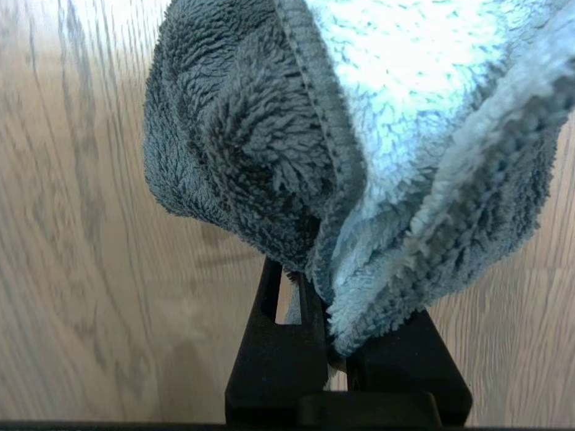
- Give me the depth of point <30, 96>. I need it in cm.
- Approx. 35.0 centimeters
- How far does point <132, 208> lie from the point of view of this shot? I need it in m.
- Approx. 0.376 meters
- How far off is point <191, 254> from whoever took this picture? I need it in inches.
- Approx. 15.2 inches
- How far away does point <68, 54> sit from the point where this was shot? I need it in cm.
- Approx. 33.9 centimeters
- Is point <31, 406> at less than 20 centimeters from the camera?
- Nope
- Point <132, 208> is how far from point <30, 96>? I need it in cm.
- Approx. 12.9 centimeters
